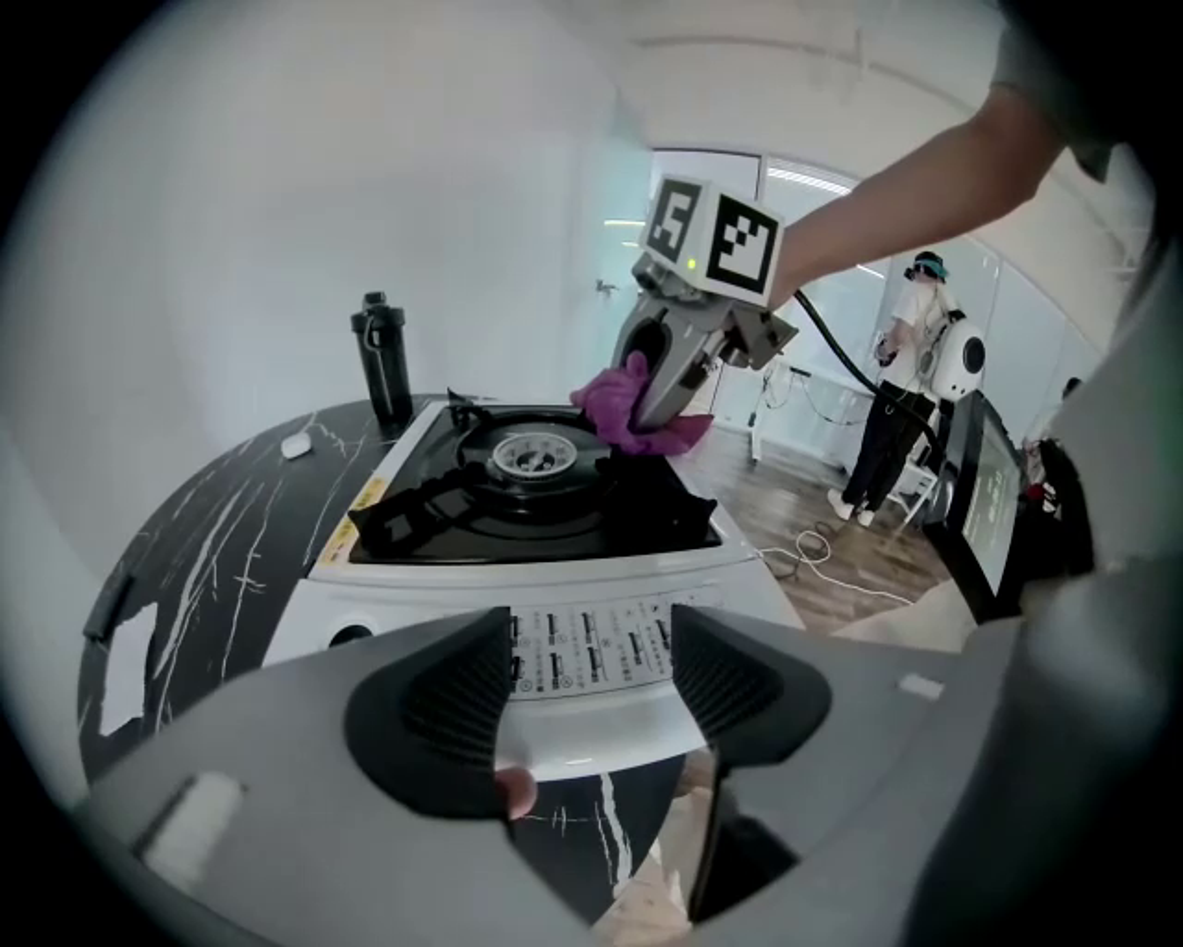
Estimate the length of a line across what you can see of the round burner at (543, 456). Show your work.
Actual size ≈ 6.9 cm
Edges: (492, 456), (577, 456)
Size in pixels = 577 - 492 = 85 px
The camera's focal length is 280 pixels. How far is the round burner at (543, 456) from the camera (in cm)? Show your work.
Distance from the camera = focal length × actual size / size in pixels = 280 × 6.9 / 85 = 22.7 cm
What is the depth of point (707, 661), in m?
0.064
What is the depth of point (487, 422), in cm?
24.6
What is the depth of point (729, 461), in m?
2.058
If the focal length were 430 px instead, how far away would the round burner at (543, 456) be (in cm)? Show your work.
Distance from the camera = focal length × actual size / size in pixels = 430 × 6.9 / 85 = 34.9 cm
